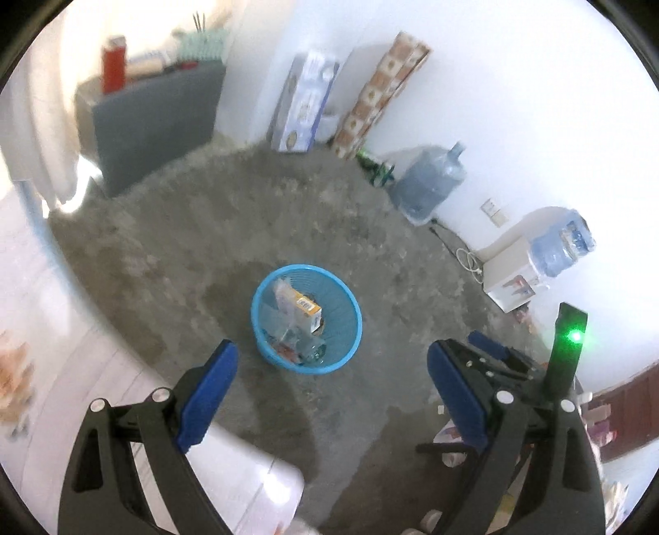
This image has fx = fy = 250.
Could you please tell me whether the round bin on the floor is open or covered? It is open.
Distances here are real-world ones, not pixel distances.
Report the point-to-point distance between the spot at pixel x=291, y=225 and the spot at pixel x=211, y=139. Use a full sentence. Measured point to point, the spot at pixel x=291, y=225 and the spot at pixel x=211, y=139 are 56.7 cm apart.
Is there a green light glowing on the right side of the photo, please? Yes, there is.
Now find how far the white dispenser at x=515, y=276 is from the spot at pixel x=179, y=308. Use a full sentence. The real-world distance between the spot at pixel x=179, y=308 and the white dispenser at x=515, y=276 is approximately 154.9 cm.
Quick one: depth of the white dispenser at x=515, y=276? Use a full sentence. The white dispenser at x=515, y=276 appears at a camera distance of 115.1 cm.
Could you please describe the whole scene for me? The view looks down on a room with a bare grey floor and white walls, with a round bin holding some rubbish near the middle. Along the walls are a grey cabinet-like block, a tall box, a patterned upright object, and large water bottles. Black gripper jaws with blue pads reach in from the bottom, and part of a pale table is on the left.
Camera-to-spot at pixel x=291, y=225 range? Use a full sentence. The z-distance from the camera to the spot at pixel x=291, y=225 is 87.6 cm.
